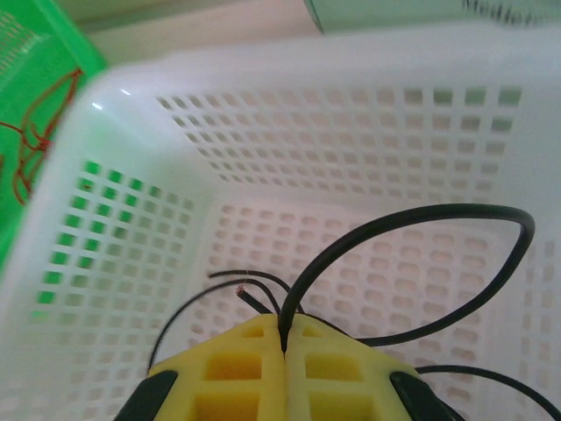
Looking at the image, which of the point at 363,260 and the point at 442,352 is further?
the point at 363,260

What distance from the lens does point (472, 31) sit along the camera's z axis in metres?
0.11

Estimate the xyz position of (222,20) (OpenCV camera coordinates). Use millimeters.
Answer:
(-56, -187, 337)

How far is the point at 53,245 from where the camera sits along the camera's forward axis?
0.17 metres

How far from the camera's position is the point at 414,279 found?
18.7cm

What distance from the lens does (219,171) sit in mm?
228

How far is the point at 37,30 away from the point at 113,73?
0.34m

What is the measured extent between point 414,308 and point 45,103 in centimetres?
42.7

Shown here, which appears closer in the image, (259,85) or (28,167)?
(259,85)

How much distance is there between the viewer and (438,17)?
142mm

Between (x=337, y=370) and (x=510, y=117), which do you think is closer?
(x=337, y=370)

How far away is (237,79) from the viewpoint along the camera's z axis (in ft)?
0.50

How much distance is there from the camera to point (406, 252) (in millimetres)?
193

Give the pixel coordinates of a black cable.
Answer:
[412, 219]

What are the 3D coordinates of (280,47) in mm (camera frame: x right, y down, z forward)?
(1, -67, 141)

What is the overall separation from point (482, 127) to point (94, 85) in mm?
189

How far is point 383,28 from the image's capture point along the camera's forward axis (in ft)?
0.57

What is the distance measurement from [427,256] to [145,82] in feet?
0.57
